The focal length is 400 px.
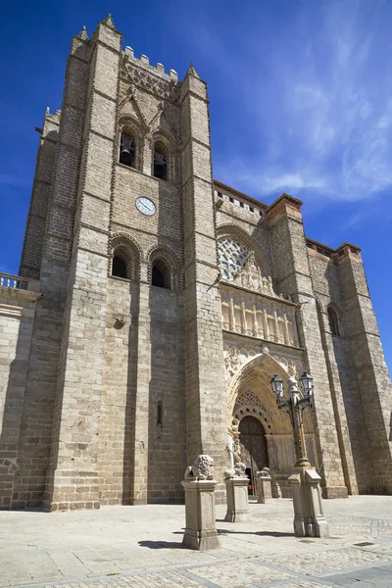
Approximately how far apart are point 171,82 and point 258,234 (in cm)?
810

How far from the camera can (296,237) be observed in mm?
18656

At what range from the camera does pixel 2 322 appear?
35.1 feet

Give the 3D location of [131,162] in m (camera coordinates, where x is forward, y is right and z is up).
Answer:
(16.27, -2.62, 5.37)

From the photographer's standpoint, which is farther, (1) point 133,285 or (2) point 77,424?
(1) point 133,285

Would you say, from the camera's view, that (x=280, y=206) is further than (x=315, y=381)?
Yes

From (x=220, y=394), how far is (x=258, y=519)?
4759 mm

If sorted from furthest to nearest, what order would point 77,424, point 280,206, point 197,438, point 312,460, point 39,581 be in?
point 280,206, point 312,460, point 197,438, point 77,424, point 39,581

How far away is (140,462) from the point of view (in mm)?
10961

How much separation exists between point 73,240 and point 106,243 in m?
1.13

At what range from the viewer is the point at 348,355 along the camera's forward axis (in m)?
19.1

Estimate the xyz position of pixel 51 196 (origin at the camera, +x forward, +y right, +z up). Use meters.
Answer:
(13.16, -4.77, 3.22)

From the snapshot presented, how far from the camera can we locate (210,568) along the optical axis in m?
3.82

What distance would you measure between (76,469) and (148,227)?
8372mm

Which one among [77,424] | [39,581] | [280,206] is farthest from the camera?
[280,206]

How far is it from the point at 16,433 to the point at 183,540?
21.2ft

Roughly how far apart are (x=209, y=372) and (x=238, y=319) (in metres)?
3.16

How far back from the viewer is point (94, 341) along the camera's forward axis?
10.8 metres

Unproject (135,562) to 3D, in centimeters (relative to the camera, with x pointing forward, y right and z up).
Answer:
(400, -60, -269)

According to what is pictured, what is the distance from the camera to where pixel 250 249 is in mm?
18703

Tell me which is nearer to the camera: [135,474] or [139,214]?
[135,474]

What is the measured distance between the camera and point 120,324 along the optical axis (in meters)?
12.2

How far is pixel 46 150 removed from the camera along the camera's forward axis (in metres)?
17.0
